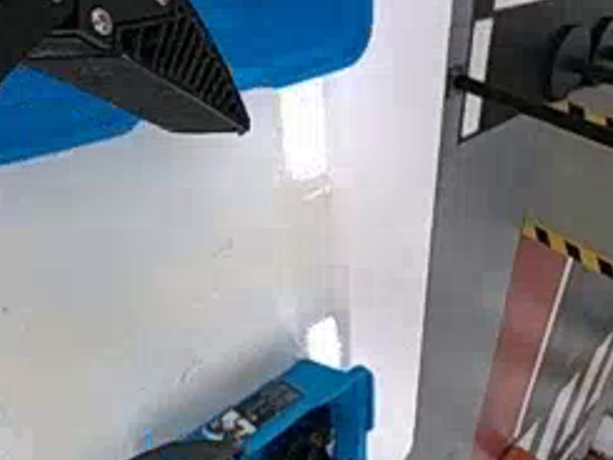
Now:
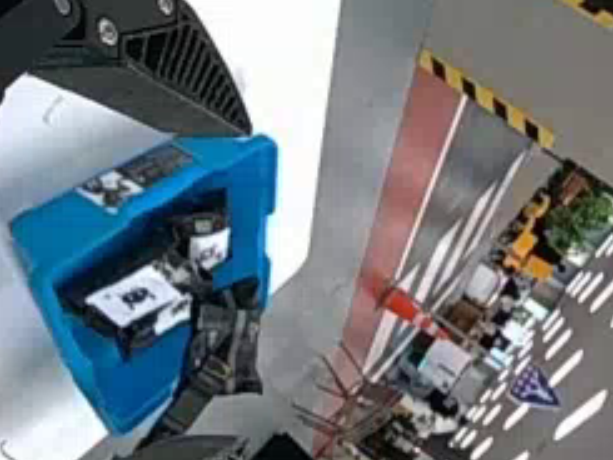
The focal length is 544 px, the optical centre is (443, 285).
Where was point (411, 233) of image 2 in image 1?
[528, 389]
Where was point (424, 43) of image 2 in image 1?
[527, 213]
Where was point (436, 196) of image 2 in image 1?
[551, 351]
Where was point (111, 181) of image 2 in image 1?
[229, 420]
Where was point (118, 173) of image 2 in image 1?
[236, 413]
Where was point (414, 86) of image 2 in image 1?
[520, 250]
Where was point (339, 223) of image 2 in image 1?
[453, 385]
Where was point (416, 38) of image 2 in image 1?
[519, 211]
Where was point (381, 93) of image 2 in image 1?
[489, 262]
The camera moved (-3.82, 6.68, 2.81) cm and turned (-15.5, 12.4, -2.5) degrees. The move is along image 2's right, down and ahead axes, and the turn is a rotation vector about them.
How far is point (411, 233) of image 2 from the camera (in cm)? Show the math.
Match in image 1: (528, 389)
Lens distortion: small
Corrected for the turn = (528, 389) rotated by (15.5, -12.4, 2.5) degrees = (407, 241)
Shift in y = 241 − 233 = 8 px, too small to triangulate
Depth by eye ≈ 482.7 cm
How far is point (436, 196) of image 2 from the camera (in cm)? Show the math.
Match in image 1: (551, 351)
Lens distortion: small
Corrected for the turn = (551, 351) rotated by (15.5, -12.4, 2.5) degrees = (432, 205)
Shift in y = 205 − 196 = 9 px, too small to triangulate
Depth by eye ≈ 472.9 cm
